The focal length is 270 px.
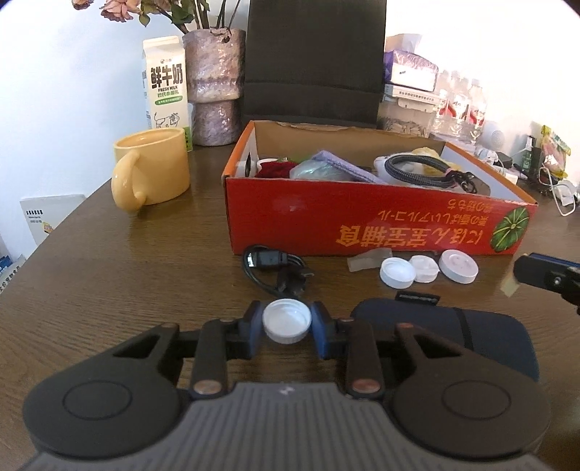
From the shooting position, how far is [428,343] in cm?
8.0

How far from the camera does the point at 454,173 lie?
253mm

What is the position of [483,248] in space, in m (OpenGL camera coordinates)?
(0.210, -0.007, -0.234)

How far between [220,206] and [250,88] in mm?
285

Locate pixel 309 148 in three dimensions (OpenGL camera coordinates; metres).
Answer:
(0.033, 0.143, -0.396)

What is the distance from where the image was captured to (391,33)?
446mm

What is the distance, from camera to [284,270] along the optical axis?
0.202m

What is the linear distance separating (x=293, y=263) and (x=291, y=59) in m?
0.405

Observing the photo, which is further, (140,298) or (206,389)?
(140,298)

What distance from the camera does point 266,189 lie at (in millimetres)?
189

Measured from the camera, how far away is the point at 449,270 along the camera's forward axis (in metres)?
0.210

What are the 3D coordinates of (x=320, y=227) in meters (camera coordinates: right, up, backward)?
(0.025, 0.011, -0.211)

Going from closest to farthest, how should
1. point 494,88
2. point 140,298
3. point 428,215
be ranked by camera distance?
point 140,298 < point 428,215 < point 494,88

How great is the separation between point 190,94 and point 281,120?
0.185m

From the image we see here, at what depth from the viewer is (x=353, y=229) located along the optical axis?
0.697ft

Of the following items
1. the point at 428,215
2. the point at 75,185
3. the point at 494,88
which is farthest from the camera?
the point at 75,185

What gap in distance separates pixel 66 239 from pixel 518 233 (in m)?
0.521

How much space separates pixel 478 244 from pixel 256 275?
0.224 metres

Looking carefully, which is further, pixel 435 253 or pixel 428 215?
pixel 435 253

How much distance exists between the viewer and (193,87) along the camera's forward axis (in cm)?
42.5

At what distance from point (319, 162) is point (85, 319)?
24.2 cm

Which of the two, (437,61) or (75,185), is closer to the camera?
(437,61)

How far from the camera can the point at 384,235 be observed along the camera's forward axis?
218 millimetres
